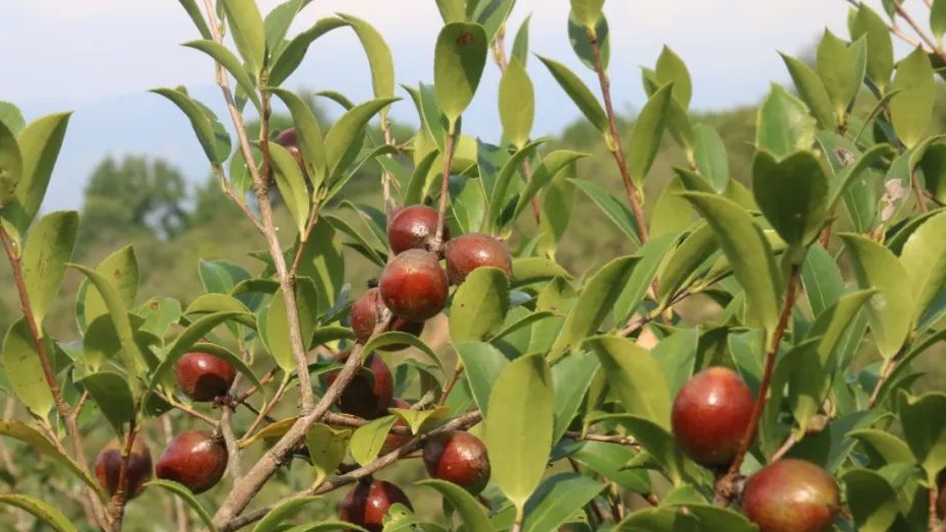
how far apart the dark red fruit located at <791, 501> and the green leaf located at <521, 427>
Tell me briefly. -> About 10.1 cm.
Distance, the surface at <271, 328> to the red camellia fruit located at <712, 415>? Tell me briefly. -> Roughly 24.5 cm in a straight line.
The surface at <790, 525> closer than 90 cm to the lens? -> yes
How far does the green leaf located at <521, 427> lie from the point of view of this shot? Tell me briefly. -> It's 58.3 cm away.
